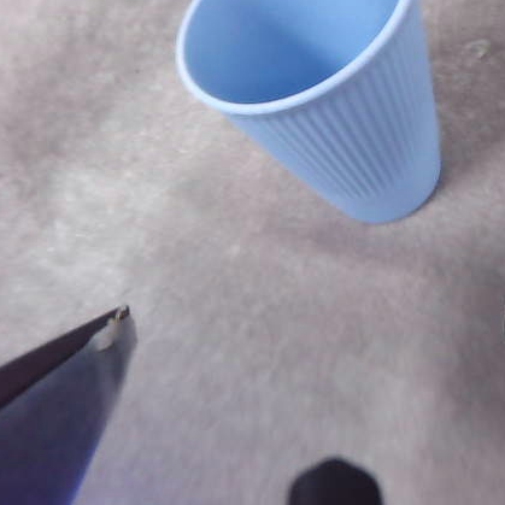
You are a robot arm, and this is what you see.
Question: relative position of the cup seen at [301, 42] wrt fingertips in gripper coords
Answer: Left: 0.4 inches / up: 2.3 inches / forward: 5.0 inches.

